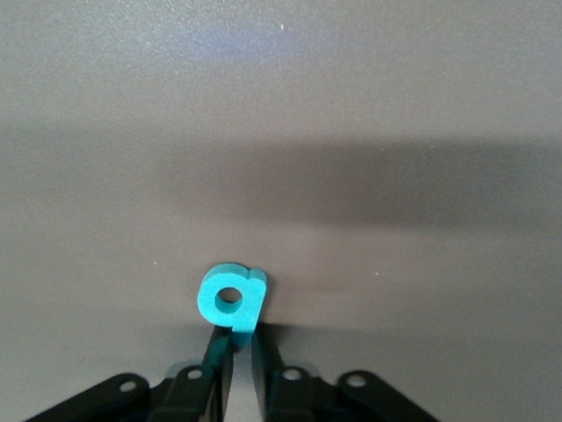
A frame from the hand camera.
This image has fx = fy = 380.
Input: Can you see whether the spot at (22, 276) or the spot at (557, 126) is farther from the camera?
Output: spot at (22, 276)
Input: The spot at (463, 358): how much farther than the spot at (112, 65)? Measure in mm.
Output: 22
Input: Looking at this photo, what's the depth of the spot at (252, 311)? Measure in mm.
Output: 143
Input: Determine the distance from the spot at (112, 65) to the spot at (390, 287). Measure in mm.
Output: 129
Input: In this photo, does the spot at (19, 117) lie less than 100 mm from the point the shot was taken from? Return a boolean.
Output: false
